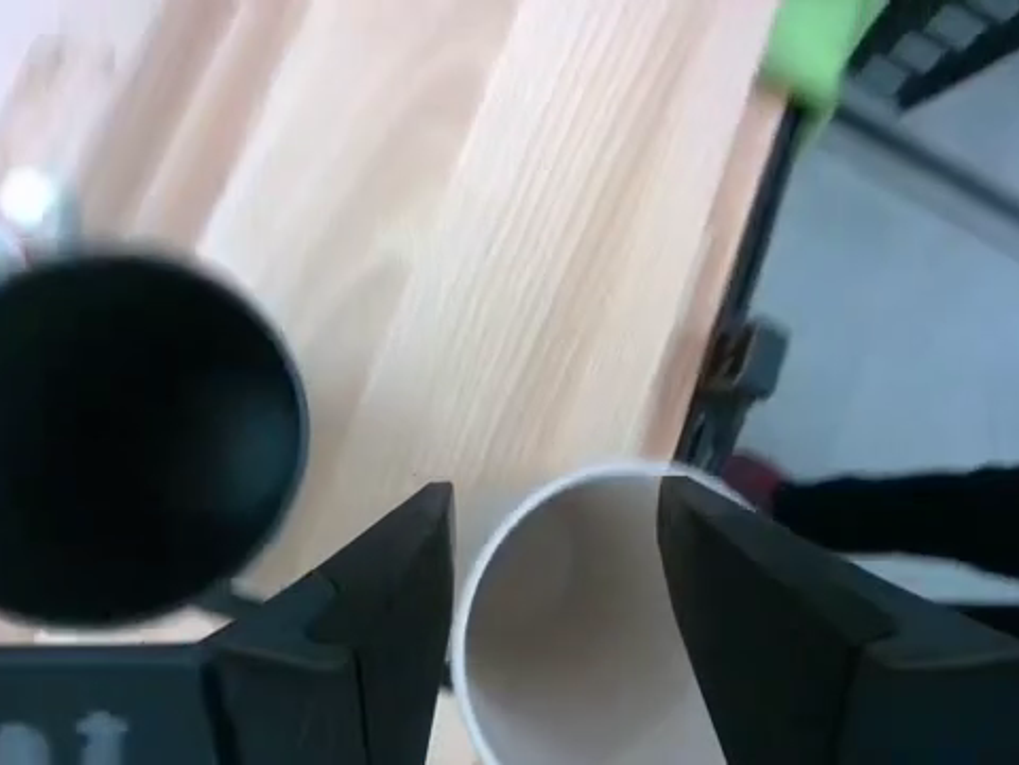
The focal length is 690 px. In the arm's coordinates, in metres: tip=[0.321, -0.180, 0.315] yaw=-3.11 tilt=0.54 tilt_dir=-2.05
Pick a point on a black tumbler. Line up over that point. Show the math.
Black tumbler: pixel (39, 530)
Going straight down, the gripper lands at: (399, 485)
Error right in the picture ≈ -0.091 m
Error up in the picture ≈ -0.006 m
Picture right, in the arm's axes = (cos(yaw), sin(yaw)) = (cos(-3.11), sin(-3.11)) = (-1.000, -0.032)
Picture up, in the arm's axes = (-sin(yaw), cos(yaw)) = (0.032, -1.000)
Move = error right × picture right + error up × picture up = -0.091 × (-1.000, -0.032) + (-0.006) × (0.032, -1.000) = (0.091, 0.009) m
Target = tip + move = (0.321, -0.180) + (0.091, 0.009) = (0.412, -0.171) m
Length of the move = √(0.091² + 0.009²) = 0.091 m
Lined up to begin with (within 0.02 m)? 0.091 ≥ 0.02, so no
